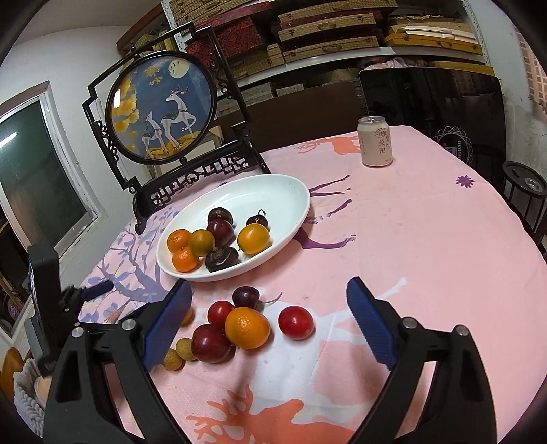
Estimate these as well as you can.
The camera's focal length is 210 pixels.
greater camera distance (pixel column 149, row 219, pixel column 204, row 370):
pixel column 149, row 219
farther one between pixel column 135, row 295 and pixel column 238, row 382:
pixel column 135, row 295
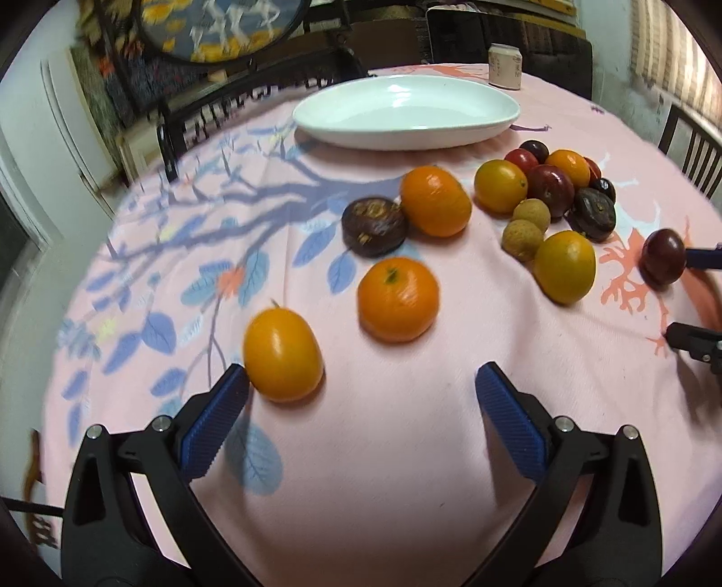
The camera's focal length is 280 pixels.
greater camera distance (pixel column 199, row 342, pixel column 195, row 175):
pixel column 195, row 175
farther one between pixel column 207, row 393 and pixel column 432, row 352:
pixel column 432, row 352
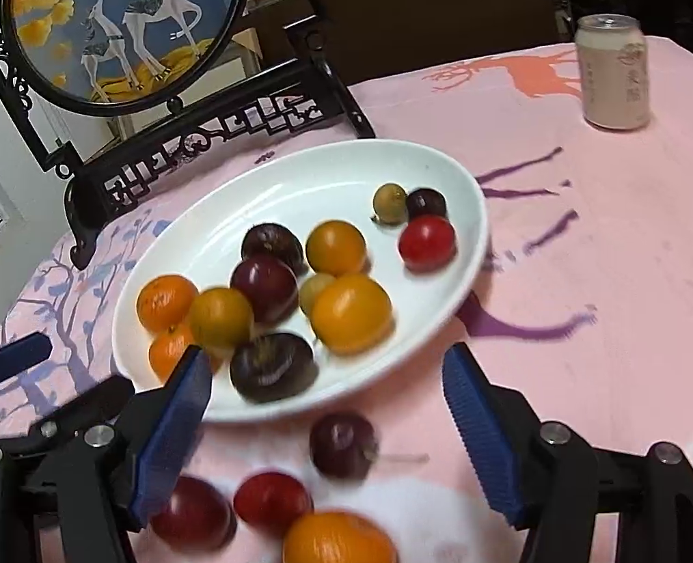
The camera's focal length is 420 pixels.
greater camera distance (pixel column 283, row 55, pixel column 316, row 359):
pixel column 283, row 55
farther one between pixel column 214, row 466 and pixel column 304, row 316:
pixel column 304, row 316
